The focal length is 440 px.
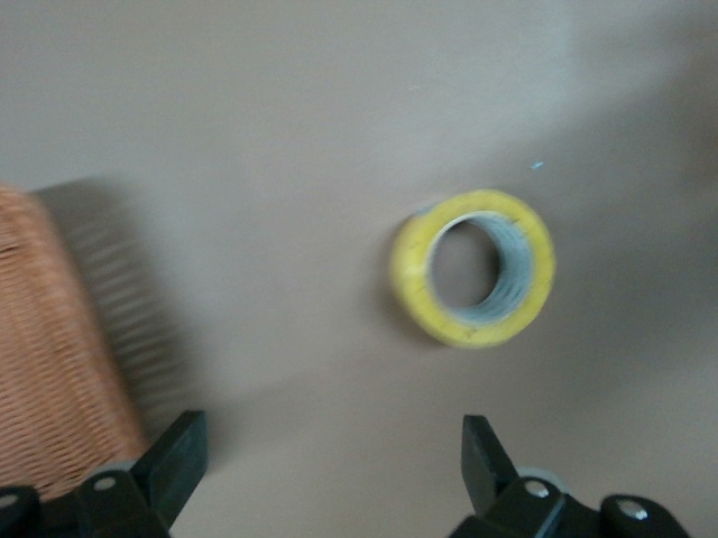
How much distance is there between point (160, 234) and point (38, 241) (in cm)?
7.9

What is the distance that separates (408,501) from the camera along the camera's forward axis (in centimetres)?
36.3

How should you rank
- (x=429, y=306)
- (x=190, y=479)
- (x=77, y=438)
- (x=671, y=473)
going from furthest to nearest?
1. (x=671, y=473)
2. (x=77, y=438)
3. (x=429, y=306)
4. (x=190, y=479)

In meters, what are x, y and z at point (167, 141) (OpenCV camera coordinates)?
(-0.142, -0.097, 0.316)

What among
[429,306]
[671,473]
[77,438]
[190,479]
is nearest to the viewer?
[190,479]

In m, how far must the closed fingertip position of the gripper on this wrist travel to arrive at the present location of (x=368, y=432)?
0.20

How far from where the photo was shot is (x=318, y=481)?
353 millimetres

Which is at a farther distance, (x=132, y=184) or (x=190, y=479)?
(x=132, y=184)

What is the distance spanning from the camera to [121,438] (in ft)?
0.95

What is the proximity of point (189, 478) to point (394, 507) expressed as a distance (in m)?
0.27

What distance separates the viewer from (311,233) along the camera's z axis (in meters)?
0.34

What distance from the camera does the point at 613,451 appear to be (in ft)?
1.25

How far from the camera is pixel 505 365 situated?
36.4cm

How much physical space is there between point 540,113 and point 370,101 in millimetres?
139

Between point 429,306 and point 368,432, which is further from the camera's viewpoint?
point 368,432

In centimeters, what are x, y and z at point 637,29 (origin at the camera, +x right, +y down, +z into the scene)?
(22.5, -20.0, 35.3)

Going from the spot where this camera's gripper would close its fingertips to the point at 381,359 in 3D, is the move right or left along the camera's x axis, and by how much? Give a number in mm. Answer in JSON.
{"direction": "right", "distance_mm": 26}

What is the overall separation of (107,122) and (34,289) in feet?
0.43

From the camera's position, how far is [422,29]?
13.10 inches

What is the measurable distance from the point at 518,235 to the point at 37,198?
0.34 metres

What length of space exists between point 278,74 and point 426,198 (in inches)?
5.76

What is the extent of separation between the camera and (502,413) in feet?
1.20

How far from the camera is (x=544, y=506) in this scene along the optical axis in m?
0.10

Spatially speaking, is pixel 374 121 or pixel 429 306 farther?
pixel 374 121

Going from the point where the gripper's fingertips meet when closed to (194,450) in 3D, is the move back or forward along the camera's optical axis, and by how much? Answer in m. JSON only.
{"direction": "back", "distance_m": 0.023}

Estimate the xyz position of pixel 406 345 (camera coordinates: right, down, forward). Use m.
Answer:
(0.036, 0.058, 0.353)

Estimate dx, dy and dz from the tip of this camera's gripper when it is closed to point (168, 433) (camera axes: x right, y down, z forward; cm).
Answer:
(-4.8, -1.4, -3.4)
